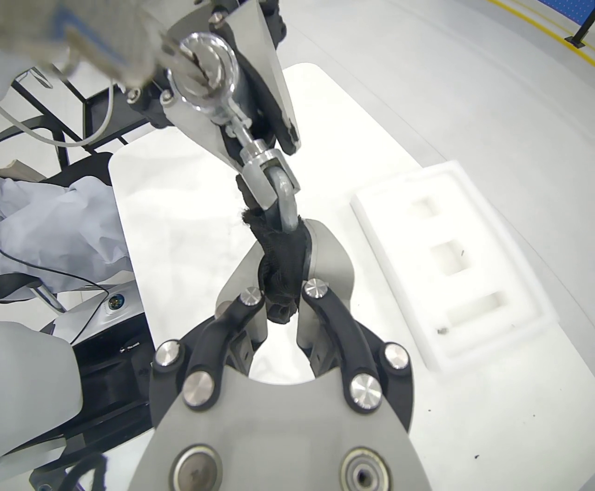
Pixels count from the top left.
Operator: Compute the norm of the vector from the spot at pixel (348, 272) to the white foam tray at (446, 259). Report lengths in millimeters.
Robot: Approximately 334 mm.
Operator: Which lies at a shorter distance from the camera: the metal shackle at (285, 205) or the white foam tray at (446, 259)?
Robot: The metal shackle sits closer.
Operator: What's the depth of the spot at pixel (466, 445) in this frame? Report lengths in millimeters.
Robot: About 281 mm from the camera.
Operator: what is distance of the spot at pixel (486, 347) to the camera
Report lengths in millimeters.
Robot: It's roughly 291 mm from the lens.
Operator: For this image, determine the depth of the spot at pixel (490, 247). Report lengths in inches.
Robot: The depth is 13.5 in.
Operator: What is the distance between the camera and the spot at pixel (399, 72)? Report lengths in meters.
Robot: Roughly 1.356 m.
